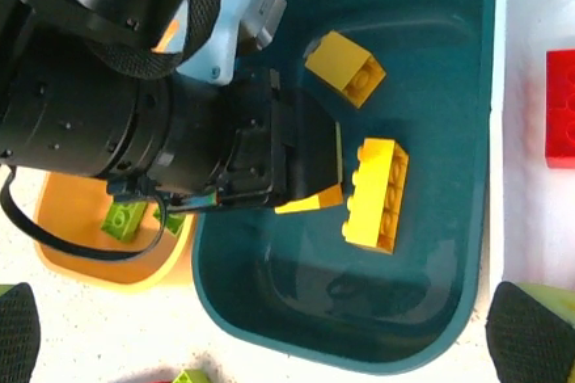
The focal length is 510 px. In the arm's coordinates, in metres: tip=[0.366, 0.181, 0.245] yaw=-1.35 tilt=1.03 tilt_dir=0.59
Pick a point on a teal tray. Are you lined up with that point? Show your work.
Teal tray: at (410, 324)
Spot straight below the gripper: (458, 348)
Gap right in the picture: about -0.035 m
Gap up in the picture: about 0.016 m
Picture right, in the arm's axes = (cos(yaw), sin(yaw)) = (cos(-1.35), sin(-1.35)) = (0.219, -0.976)
Picture up, in the arm's axes = (-sin(yaw), cos(yaw)) = (0.976, 0.219)
Move = gap right * picture right + gap up * picture up = -0.035 * (0.219, -0.976) + 0.016 * (0.976, 0.219) = (0.008, 0.038) m
New position = tip + move = (0.366, 0.181) + (0.008, 0.038) = (0.374, 0.219) m
Length of the move = sqrt(0.008^2 + 0.038^2) = 0.039 m
Lined up (within 0.02 m)? 0.039 >= 0.02, so no
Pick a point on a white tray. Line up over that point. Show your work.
White tray: at (527, 62)
Spot straight below the gripper: (458, 348)
Gap right in the picture: about 0.057 m
Gap up in the picture: about 0.155 m
Picture right, in the arm's axes = (cos(yaw), sin(yaw)) = (cos(-1.35), sin(-1.35)) = (0.219, -0.976)
Picture up, in the arm's axes = (-sin(yaw), cos(yaw)) = (0.976, 0.219)
Move = gap right * picture right + gap up * picture up = 0.057 * (0.219, -0.976) + 0.155 * (0.976, 0.219) = (0.164, -0.022) m
New position = tip + move = (0.366, 0.181) + (0.164, -0.022) = (0.530, 0.159) m
Length of the move = sqrt(0.164^2 + (-0.022)^2) = 0.165 m
Lined up before the move (within 0.02 m)? 0.165 >= 0.02, so no
